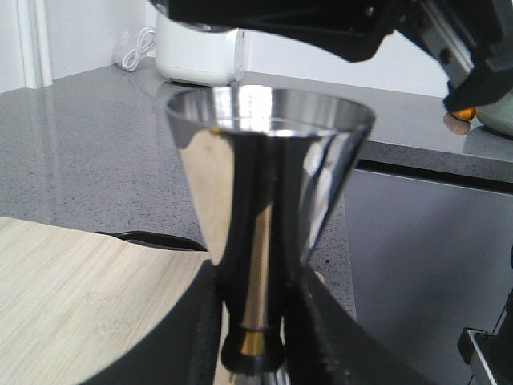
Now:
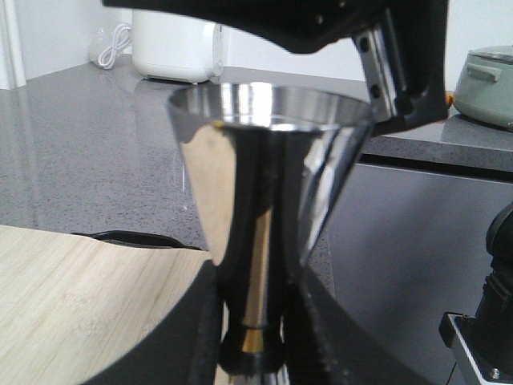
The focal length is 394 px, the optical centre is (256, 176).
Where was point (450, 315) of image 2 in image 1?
[469, 331]
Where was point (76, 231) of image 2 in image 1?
[100, 230]
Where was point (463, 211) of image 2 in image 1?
[484, 225]
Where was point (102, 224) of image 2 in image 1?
[124, 225]
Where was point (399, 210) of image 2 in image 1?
[418, 221]
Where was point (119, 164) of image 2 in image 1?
[142, 165]
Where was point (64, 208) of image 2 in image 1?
[88, 207]
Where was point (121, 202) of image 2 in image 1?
[143, 203]
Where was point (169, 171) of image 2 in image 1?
hidden
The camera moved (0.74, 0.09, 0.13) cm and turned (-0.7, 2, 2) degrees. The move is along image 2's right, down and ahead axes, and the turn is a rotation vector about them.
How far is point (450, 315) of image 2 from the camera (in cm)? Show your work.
Same point in image 1: (469, 331)
Lens distortion: small
Corrected for the turn = (469, 331) rotated by (0.7, -2, -2) degrees = (456, 316)
Shift in x = 456 - 450 = 6 px, too small to triangulate
Estimated depth ~ 42.7 cm
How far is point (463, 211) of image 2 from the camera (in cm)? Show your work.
Same point in image 1: (484, 225)
Lens distortion: small
Corrected for the turn = (484, 225) rotated by (0.7, -2, -2) degrees = (467, 212)
Shift in x = 467 - 463 = 4 px, too small to triangulate
Estimated depth ~ 74.8 cm
